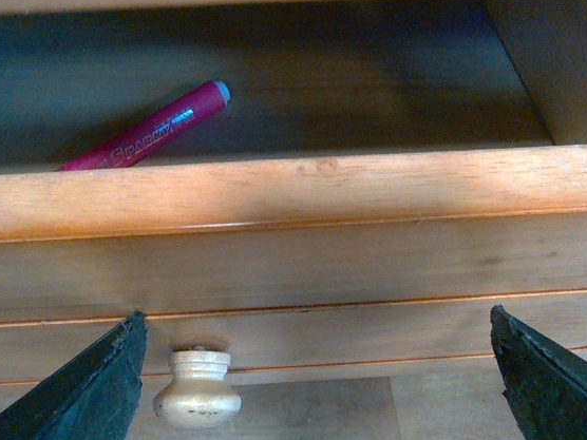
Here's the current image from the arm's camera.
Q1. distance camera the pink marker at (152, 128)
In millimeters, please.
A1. 202

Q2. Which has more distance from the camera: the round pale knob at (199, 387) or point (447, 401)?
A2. point (447, 401)

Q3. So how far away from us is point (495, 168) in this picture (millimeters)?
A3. 69

